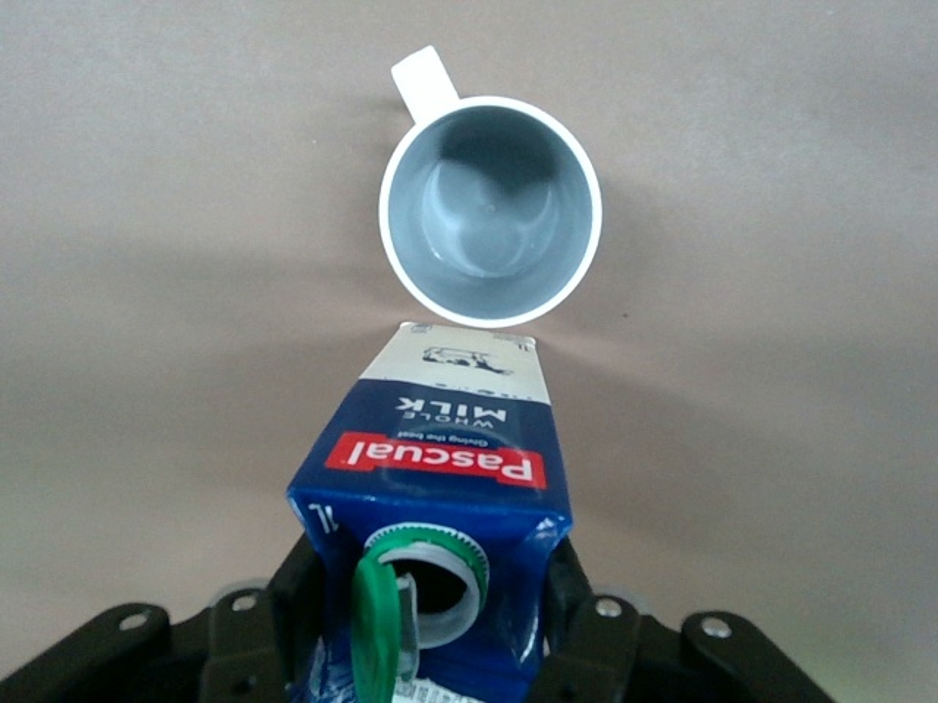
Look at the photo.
required jaw opening for the cup (m)	0.078
camera-to-cup distance (m)	0.297
the dark blue milk carton depth value (m)	0.137
